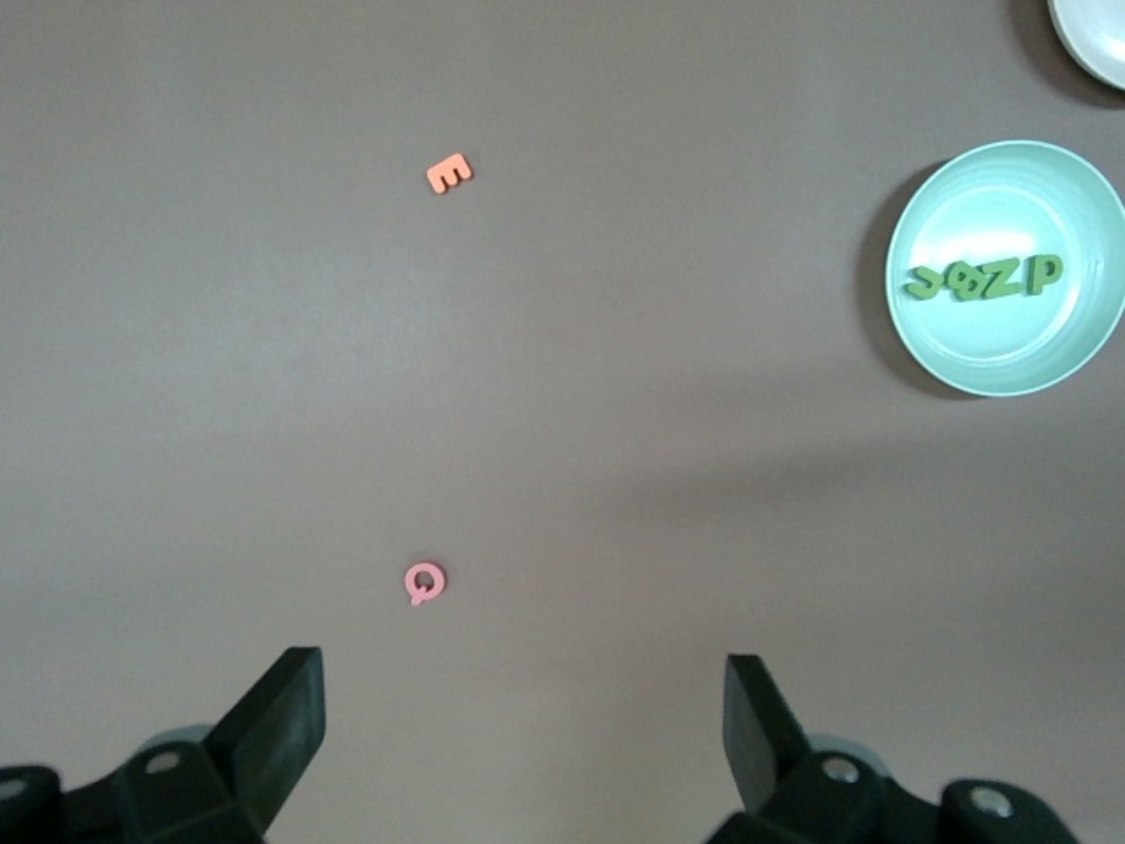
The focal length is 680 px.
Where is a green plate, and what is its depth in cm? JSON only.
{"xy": [1006, 259], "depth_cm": 55.2}
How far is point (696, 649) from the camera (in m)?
0.594
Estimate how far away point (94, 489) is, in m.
0.566
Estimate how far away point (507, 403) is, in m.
0.564
